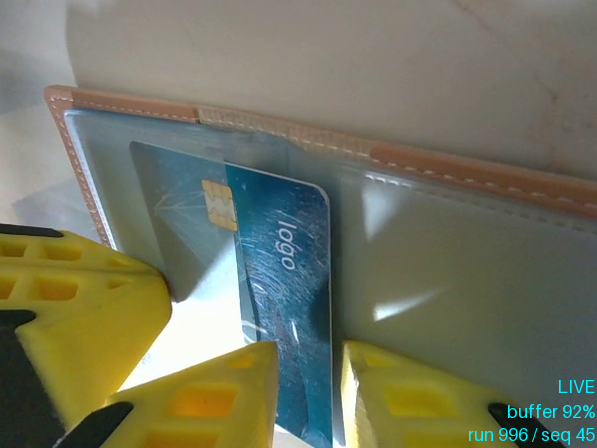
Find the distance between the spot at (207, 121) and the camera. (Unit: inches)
3.4 inches.

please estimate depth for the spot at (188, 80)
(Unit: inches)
3.4 inches.

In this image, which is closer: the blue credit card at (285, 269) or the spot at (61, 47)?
The blue credit card at (285, 269).

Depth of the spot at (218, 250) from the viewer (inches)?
3.7 inches.

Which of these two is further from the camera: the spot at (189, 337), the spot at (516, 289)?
The spot at (189, 337).

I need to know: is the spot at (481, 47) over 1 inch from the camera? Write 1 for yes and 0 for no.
1

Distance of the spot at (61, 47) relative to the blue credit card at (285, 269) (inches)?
3.5 inches.

